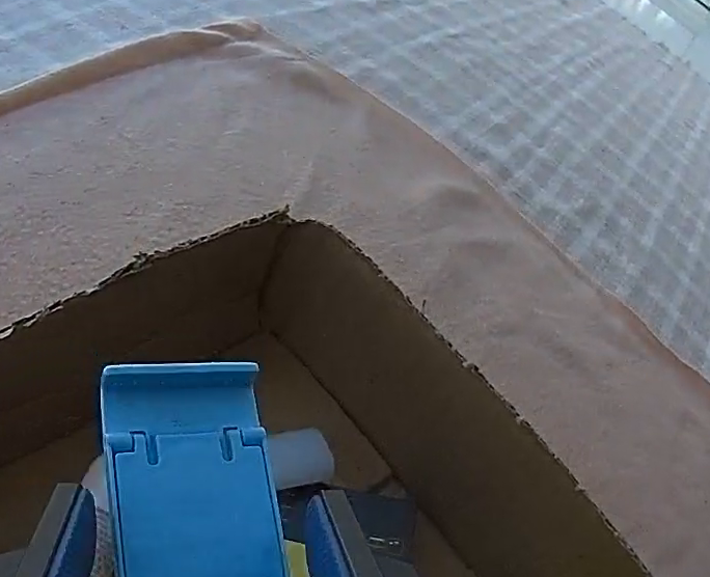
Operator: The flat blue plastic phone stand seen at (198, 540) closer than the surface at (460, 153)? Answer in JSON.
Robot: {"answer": true}
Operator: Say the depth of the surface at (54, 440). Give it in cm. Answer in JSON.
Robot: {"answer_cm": 19.9}
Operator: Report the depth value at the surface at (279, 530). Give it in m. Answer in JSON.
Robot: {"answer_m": 0.118}
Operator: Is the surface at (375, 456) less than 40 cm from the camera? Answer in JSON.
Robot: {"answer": true}
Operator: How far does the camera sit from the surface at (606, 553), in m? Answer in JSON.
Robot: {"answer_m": 0.185}
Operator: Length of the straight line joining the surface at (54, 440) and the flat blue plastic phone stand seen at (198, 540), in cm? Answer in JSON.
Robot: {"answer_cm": 11.5}
